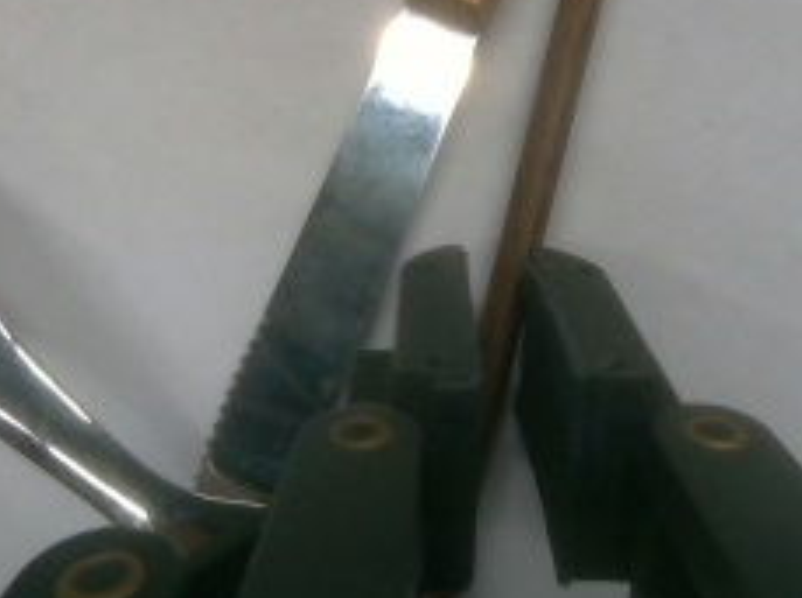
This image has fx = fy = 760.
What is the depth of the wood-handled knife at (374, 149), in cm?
12.1
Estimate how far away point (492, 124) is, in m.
0.120
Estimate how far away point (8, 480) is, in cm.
10.8
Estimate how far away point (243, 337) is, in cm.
11.2
